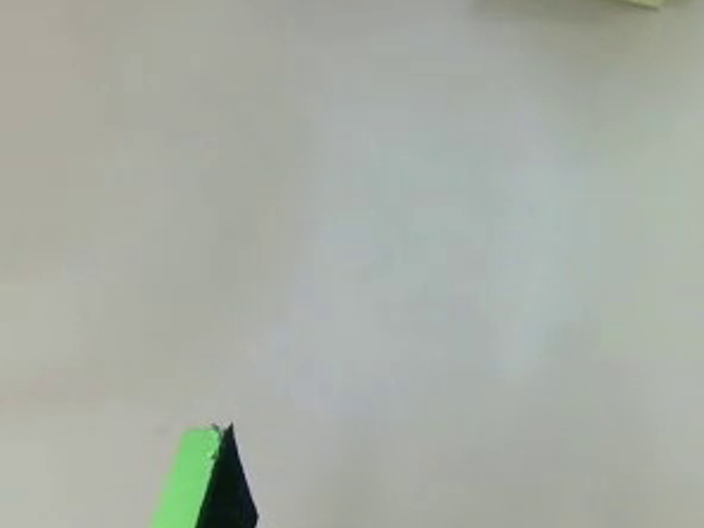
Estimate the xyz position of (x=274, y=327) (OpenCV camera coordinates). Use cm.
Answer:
(-3.2, 2.6, 34.9)

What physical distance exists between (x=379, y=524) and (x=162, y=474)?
91 millimetres

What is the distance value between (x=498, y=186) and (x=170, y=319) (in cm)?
14.6

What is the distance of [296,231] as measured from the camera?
0.35 metres

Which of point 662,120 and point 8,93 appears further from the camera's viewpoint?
point 8,93

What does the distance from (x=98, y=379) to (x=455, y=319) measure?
0.500ft

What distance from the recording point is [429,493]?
330 millimetres

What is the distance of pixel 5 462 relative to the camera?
35.7 centimetres

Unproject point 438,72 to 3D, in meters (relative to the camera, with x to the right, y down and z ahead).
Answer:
(0.036, -0.081, 0.356)

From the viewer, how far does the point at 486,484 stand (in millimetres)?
327

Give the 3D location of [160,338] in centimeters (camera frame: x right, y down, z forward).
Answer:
(-8.0, 3.2, 35.5)

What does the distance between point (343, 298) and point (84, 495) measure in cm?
14.0

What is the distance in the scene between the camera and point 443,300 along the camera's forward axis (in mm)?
341

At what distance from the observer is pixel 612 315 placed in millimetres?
330

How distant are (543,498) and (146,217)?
201 mm

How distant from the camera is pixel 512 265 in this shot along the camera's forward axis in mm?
339

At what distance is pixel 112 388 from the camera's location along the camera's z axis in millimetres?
354

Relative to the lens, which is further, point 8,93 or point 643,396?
point 8,93

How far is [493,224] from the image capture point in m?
0.34

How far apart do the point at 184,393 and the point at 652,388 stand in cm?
18.9

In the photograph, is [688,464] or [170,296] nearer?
[688,464]
